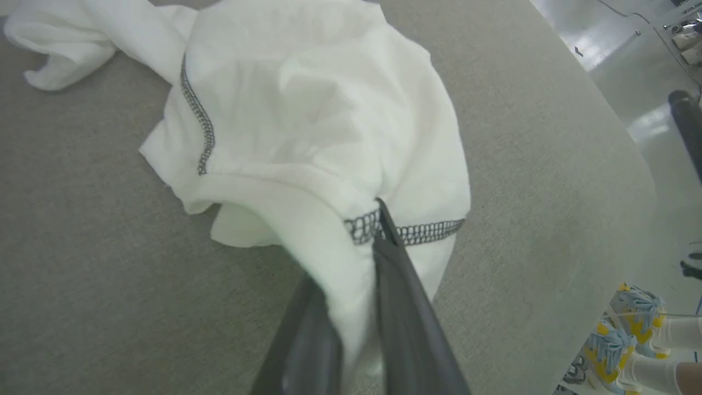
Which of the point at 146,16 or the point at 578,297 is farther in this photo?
the point at 578,297

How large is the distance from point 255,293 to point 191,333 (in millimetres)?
38

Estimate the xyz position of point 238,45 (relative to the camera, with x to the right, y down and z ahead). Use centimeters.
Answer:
(-6.6, -8.5, 16.0)

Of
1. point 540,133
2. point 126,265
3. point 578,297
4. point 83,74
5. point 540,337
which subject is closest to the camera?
point 126,265

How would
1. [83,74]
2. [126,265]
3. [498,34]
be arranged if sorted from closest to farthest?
[126,265] < [83,74] < [498,34]

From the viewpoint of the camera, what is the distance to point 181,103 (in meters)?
0.170

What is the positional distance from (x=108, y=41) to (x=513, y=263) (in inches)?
13.87

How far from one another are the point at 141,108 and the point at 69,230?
8.5cm

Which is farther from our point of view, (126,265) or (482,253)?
(482,253)

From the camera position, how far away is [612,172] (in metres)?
0.328

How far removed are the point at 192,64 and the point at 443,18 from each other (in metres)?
0.309

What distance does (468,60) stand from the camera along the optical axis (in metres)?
0.315

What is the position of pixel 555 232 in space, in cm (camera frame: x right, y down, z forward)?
(20.6, 4.5, 26.3)

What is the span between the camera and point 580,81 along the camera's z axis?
0.373 meters

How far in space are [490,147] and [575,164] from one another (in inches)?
5.06

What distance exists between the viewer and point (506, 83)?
32.4cm

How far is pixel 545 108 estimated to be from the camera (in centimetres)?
32.9

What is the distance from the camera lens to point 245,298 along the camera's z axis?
158 millimetres

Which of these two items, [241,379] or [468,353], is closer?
[241,379]

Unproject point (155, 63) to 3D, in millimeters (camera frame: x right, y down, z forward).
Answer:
(-129, -83, 176)

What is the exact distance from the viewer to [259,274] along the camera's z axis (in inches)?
6.47

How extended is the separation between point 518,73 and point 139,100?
0.403 meters

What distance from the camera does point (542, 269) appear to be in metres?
0.242
